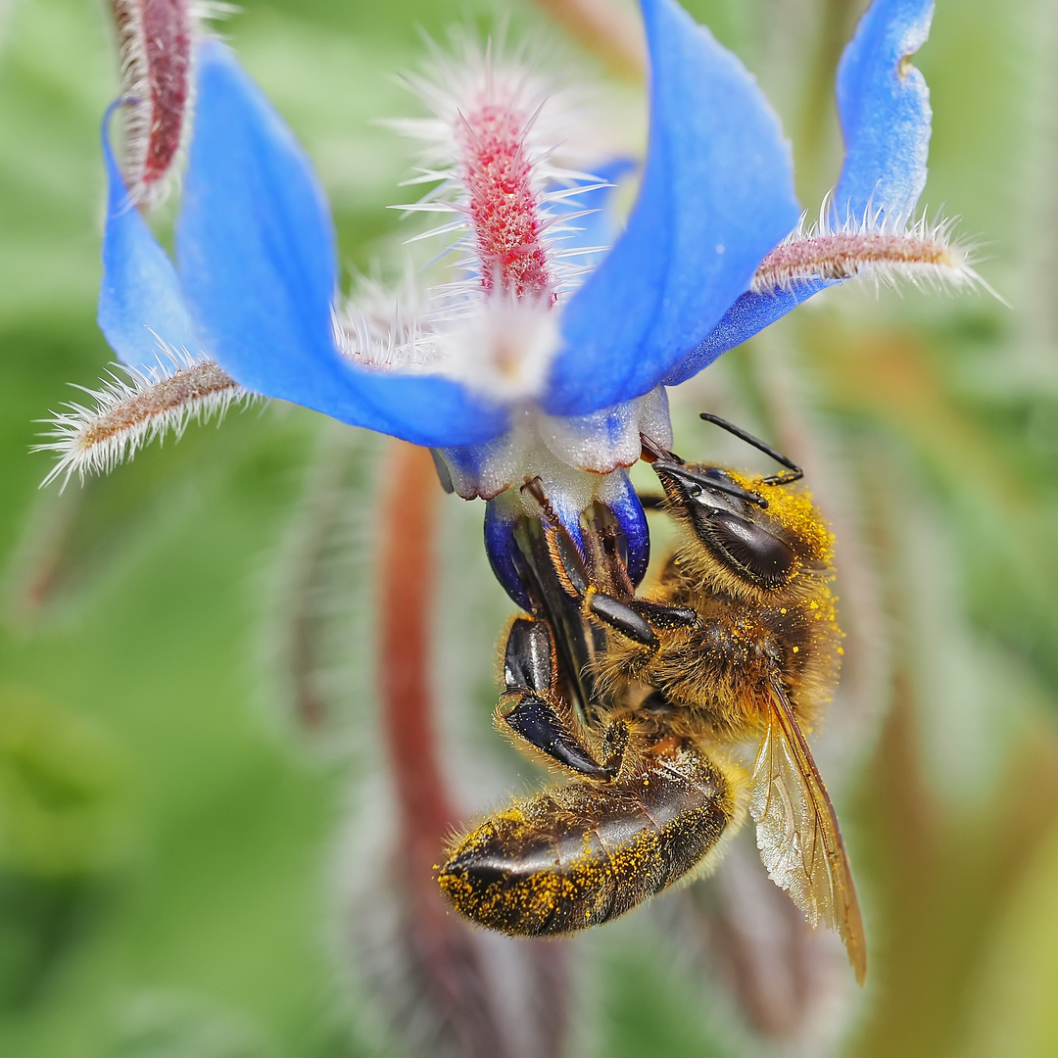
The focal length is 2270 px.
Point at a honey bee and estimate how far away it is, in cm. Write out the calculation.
Pixel: (666, 711)
Opposite edges: (582, 927), (764, 445)
Size in the image = sqrt((764 - 582)^2 + (927 - 445)^2) = 515 px
Physical size ≈ 1.3 cm
Distance = focal length * physical size / size in the image = 2270 * 1.3 / 515 = 5.7 cm
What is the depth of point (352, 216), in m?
0.081
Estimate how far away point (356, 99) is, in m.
0.088
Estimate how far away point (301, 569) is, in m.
0.076
